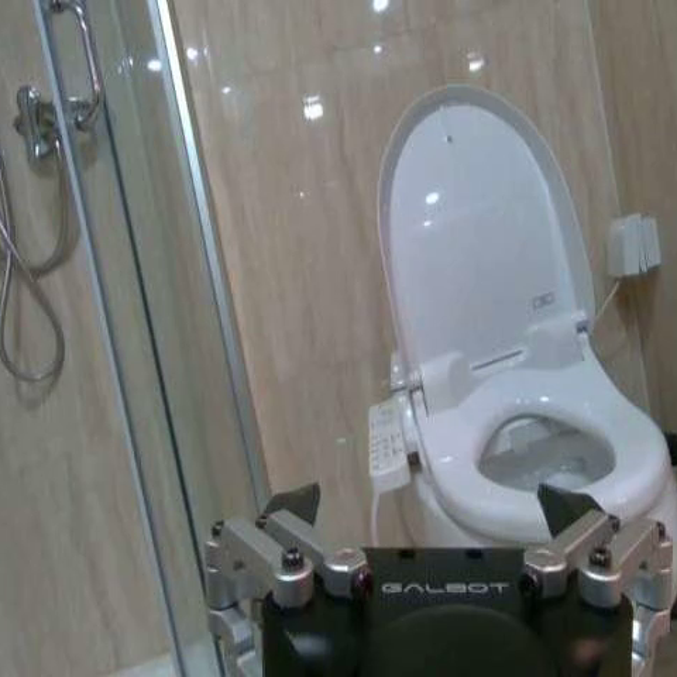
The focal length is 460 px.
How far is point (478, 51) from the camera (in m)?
1.222
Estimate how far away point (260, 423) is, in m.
1.182
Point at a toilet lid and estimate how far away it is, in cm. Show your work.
Position in the image: (481, 243)
Endpoints: (381, 241), (573, 207)
Size in the image = √((573 − 381)² + (241 − 207)²) = 195 px
Real size ≈ 39.0 cm
Distance = focal length × real size ÷ size in the image = 460 × 39.0 ÷ 195 = 92.0 cm
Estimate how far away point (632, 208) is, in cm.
119.2
